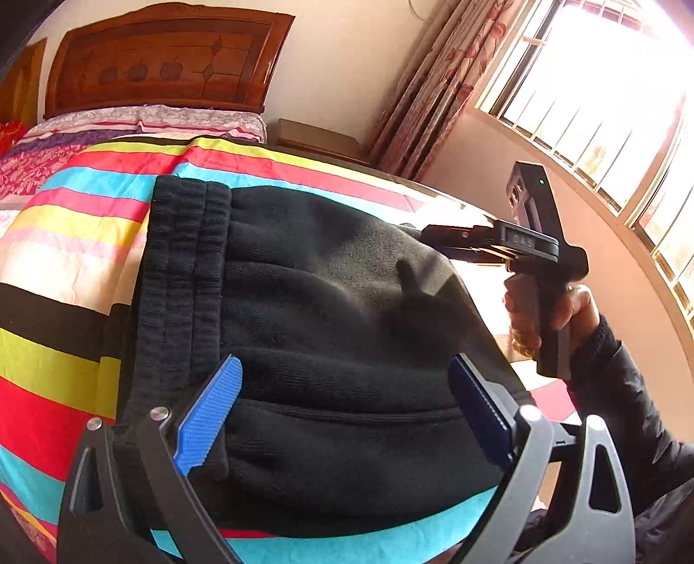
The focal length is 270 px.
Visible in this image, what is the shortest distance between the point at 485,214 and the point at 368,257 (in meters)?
0.64

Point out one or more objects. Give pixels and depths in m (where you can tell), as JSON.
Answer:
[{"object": "striped blanket", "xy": [65, 242]}, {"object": "wooden headboard", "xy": [160, 60]}, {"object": "curtain", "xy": [429, 78], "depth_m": 0.960}, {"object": "small nightstand", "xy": [316, 136], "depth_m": 1.195}, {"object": "ribbed waistband", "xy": [182, 277], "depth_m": 0.114}, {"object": "pants", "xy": [329, 329], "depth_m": 0.146}]

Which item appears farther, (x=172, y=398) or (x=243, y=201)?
(x=243, y=201)

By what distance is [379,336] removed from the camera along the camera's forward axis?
0.16m

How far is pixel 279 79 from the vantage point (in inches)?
42.45

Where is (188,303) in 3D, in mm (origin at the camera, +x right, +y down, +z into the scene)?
(-75, 9, 113)

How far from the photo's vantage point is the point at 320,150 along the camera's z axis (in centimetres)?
110.9

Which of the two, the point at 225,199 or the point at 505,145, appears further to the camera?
the point at 505,145

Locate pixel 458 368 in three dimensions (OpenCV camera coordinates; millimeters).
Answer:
(47, 35, 101)

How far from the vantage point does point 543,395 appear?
269 mm

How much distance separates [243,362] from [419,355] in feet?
0.35

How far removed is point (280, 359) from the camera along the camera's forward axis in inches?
4.80

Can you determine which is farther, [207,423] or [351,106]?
[351,106]

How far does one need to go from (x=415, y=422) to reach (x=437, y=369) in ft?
0.13

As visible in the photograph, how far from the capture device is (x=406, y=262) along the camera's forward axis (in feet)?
0.68

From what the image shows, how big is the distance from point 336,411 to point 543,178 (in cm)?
26.7

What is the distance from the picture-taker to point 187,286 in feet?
0.38

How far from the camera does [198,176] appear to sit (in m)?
0.29
